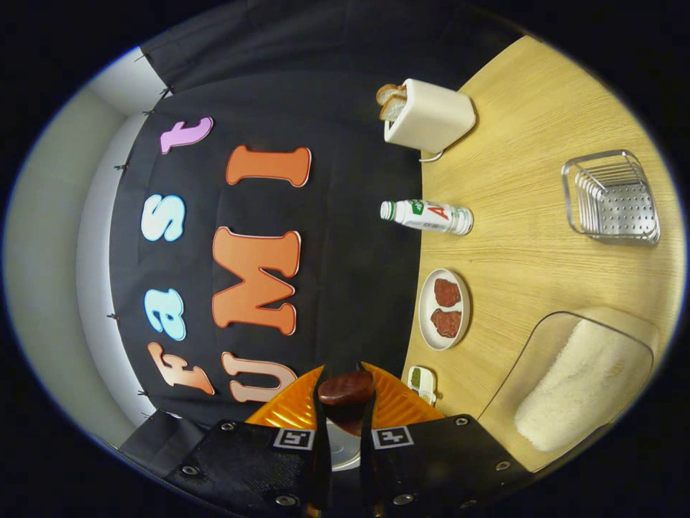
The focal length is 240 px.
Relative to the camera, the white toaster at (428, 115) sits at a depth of 33 centimeters.
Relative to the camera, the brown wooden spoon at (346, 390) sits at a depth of 9 centimeters.
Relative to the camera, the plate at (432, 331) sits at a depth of 53 centimeters.
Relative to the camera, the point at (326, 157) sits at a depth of 71 centimeters.
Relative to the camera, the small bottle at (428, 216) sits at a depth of 39 centimeters.
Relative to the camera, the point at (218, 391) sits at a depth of 74 centimeters.
